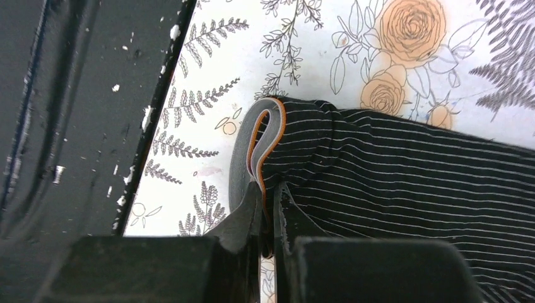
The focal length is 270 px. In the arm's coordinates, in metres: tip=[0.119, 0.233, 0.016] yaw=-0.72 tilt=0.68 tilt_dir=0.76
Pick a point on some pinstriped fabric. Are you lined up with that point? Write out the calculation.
Pinstriped fabric: pixel (388, 177)
Going straight down, the gripper lands at: (267, 181)
Offset right in the picture ≈ 0.074 m
Offset up in the picture ≈ 0.001 m
Picture right, in the arm's axes = (cos(yaw), sin(yaw)) = (cos(-0.72), sin(-0.72)) = (0.752, -0.659)
Picture up, in the arm's axes = (-sin(yaw), cos(yaw)) = (0.659, 0.752)
Move = offset right · picture right + offset up · picture up = 0.074 · (0.752, -0.659) + 0.001 · (0.659, 0.752) = (0.056, -0.048) m
Target = tip + move = (0.119, 0.233) + (0.056, -0.048) = (0.175, 0.185) m
Length of the move = √(0.056² + (-0.048)²) = 0.074 m
Lined up (within 0.02 m)? 0.074 ≥ 0.02, so no
